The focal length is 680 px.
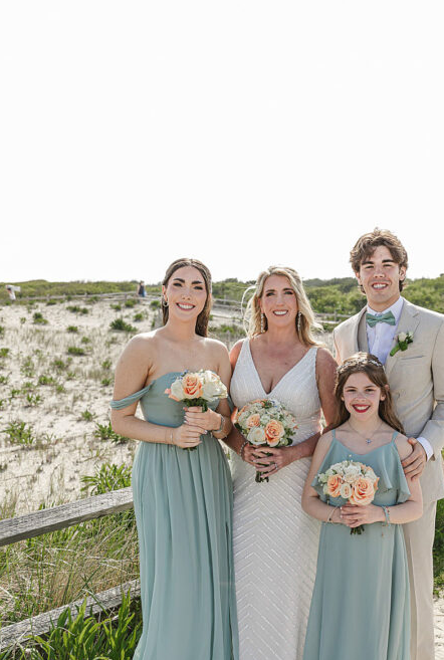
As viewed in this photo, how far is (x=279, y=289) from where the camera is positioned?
404cm

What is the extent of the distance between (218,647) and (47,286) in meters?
57.0

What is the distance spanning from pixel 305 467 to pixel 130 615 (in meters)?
1.62

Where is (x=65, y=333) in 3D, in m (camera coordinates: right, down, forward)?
(-5.72, 0.13, 25.46)

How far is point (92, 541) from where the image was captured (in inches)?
211

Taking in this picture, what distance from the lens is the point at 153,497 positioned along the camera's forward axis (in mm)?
3894

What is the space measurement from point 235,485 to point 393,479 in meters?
0.99

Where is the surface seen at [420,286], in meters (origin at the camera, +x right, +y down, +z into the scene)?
(15.17, -3.29, 51.07)

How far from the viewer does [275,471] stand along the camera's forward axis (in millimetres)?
3964

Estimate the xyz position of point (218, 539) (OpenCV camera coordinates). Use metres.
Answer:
(-0.02, 1.23, 3.93)

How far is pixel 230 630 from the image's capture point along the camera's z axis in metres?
3.93

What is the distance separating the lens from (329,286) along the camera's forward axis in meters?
58.8

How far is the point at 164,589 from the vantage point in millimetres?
3821

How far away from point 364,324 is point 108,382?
1335 centimetres

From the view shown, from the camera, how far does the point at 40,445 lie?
11916mm

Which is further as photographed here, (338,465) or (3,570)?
(3,570)

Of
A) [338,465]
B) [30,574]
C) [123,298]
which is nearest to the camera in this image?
[338,465]

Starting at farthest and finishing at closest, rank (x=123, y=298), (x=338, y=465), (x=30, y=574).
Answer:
(x=123, y=298)
(x=30, y=574)
(x=338, y=465)

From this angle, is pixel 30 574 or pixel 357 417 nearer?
pixel 357 417

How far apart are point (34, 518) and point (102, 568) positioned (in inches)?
44.3

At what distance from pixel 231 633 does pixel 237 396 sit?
140 centimetres

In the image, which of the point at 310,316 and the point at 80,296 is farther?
the point at 80,296

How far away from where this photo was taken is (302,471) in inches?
161
